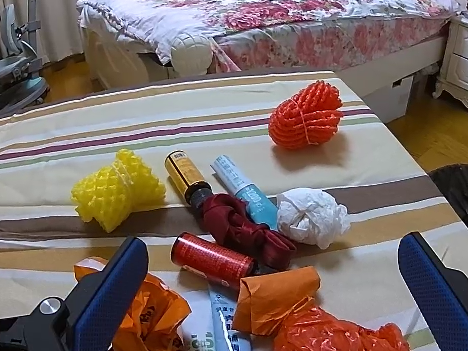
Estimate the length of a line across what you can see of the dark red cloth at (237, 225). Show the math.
True size ≈ 6.7 cm
Edges: (202, 208), (293, 253)
Apparent size = √((293 - 202)² + (253 - 208)²) = 102 px
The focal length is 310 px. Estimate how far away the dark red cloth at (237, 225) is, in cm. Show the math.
Distance from the camera = focal length · true size / apparent size = 310 · 6.7 / 102 = 20.4 cm
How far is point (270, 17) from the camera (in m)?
0.79
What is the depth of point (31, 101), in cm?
168.4
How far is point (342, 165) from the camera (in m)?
0.28
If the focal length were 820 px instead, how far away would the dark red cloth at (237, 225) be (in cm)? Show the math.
Distance from the camera = focal length · true size / apparent size = 820 · 6.7 / 102 = 53.9 cm
